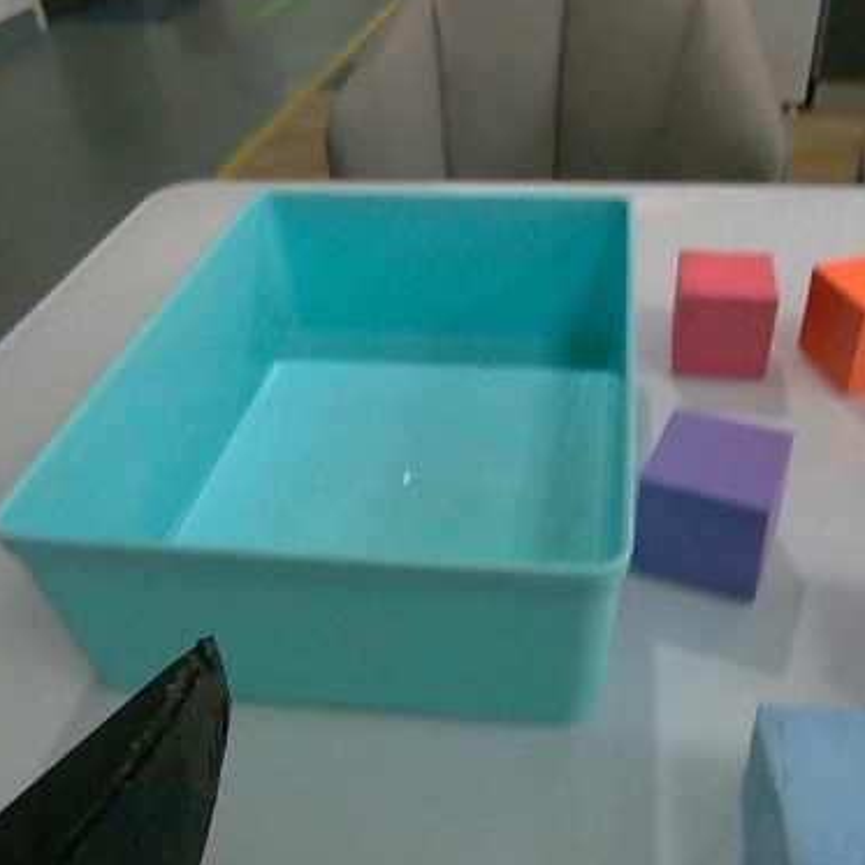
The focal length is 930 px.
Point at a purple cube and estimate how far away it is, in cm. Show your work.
Pixel: (715, 471)
Edge pixels: (688, 582), (728, 420)
Size in pixels = sqrt((728 - 688)**2 + (582 - 420)**2) = 167 px
Real size ~ 7.9 cm
Distance = focal length * real size / size in pixels = 930 * 7.9 / 167 = 44.0 cm
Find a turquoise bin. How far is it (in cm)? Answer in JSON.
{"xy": [349, 464], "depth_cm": 53.0}
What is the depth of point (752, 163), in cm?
90.6
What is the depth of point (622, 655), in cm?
41.3
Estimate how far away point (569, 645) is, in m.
0.340
